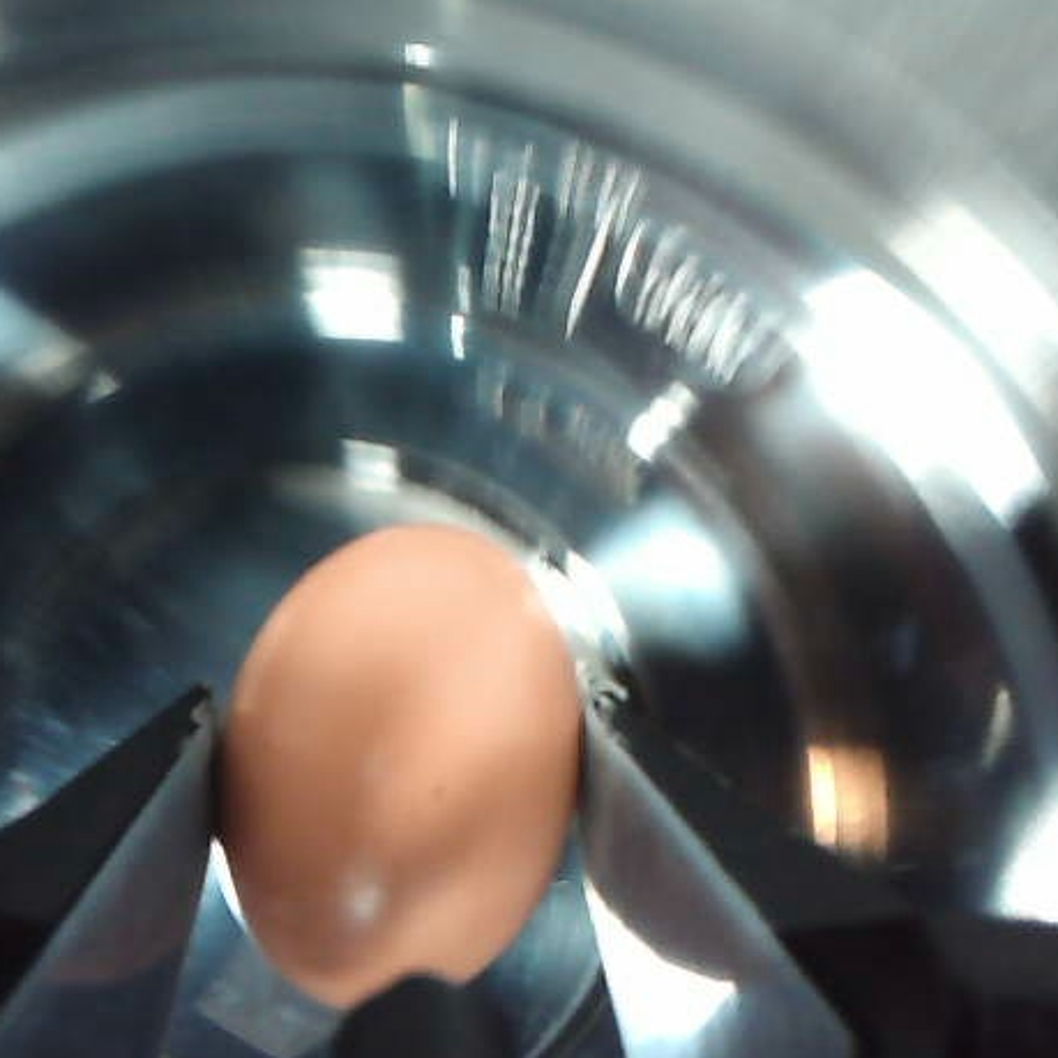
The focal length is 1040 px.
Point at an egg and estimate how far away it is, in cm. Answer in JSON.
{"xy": [399, 766], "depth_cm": 10.4}
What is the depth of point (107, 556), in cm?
19.8
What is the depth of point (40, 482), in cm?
18.7
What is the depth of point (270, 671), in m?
0.115
